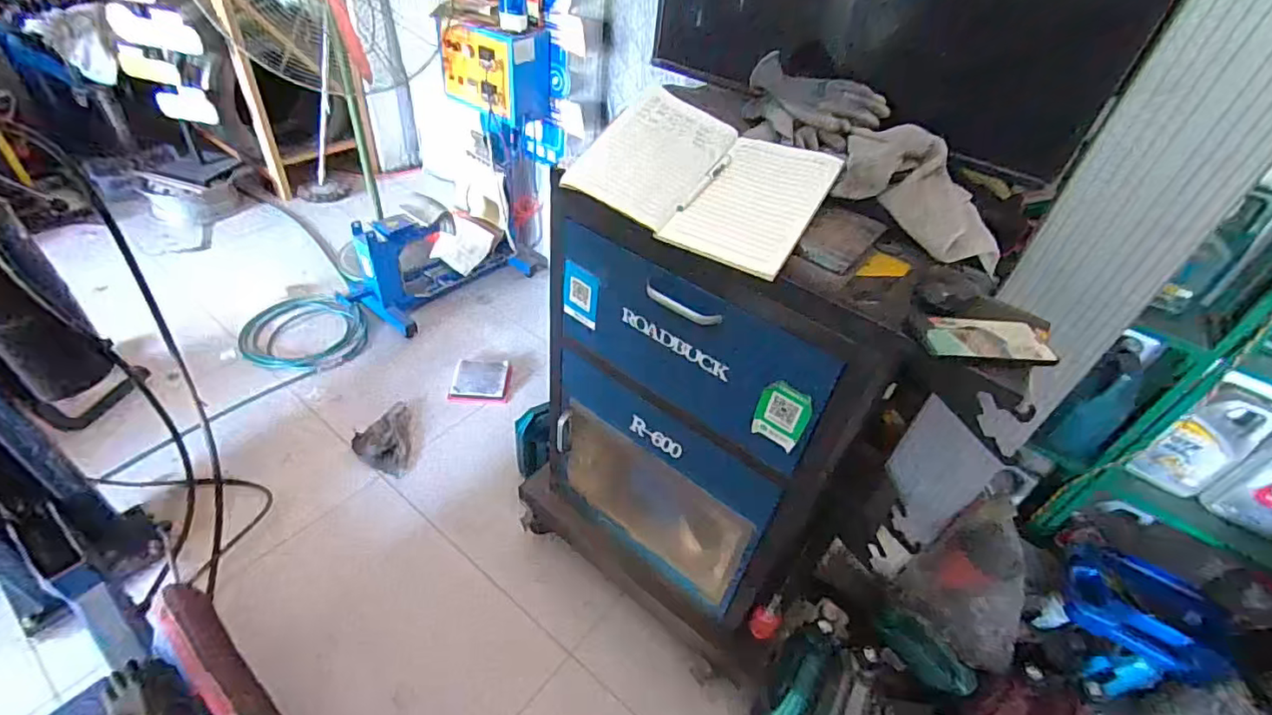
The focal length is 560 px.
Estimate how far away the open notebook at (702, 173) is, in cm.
83.9
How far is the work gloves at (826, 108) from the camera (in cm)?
86.9
